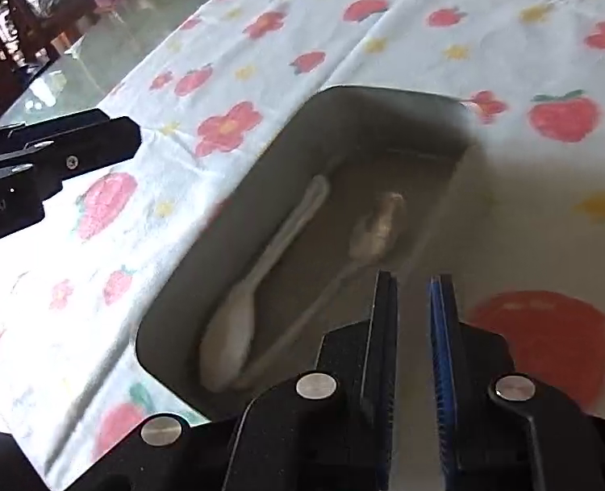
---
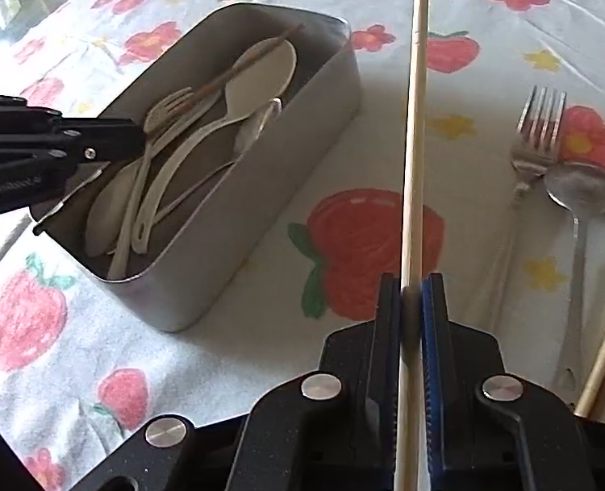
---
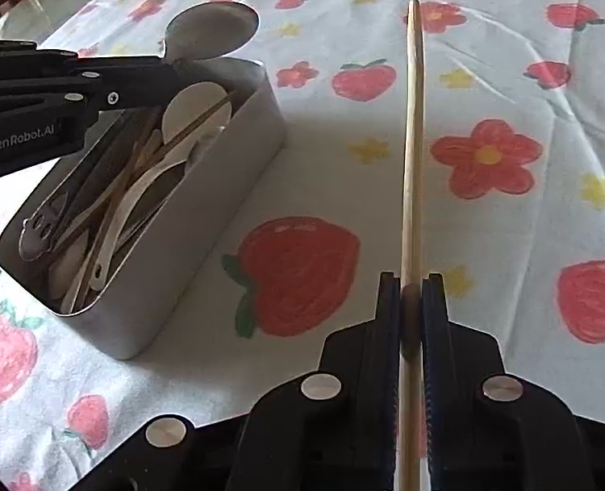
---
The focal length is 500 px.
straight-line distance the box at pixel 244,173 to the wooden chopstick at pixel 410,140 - 18 cm
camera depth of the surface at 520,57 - 34 cm
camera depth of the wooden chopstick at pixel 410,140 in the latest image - 15 cm
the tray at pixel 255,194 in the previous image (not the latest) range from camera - 25 cm
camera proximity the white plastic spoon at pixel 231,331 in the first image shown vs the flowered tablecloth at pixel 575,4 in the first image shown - the white plastic spoon
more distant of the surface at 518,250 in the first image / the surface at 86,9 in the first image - the surface at 86,9 in the first image
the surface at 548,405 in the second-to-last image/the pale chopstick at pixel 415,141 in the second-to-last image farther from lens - the pale chopstick at pixel 415,141 in the second-to-last image
